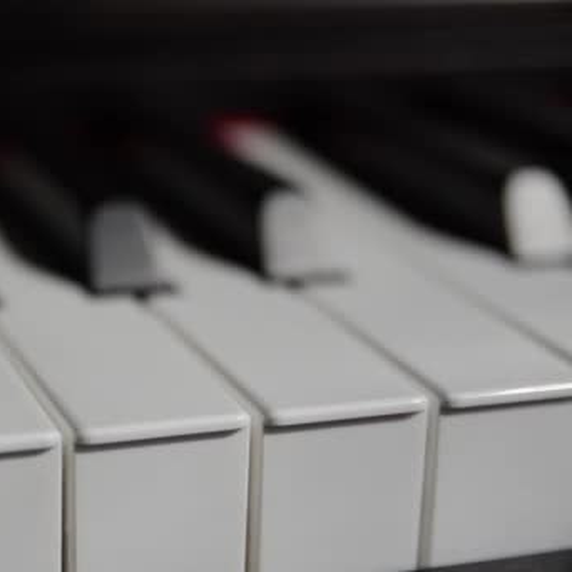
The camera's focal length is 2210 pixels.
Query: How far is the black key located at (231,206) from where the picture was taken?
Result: 14.9 in
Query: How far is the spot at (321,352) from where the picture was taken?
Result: 13.1 in
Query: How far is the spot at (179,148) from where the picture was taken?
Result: 15.8 in
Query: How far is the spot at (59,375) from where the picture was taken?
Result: 12.7 in
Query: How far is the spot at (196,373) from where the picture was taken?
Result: 12.7 in
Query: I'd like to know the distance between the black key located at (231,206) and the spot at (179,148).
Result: 1.1 in
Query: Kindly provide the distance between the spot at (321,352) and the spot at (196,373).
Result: 0.9 in
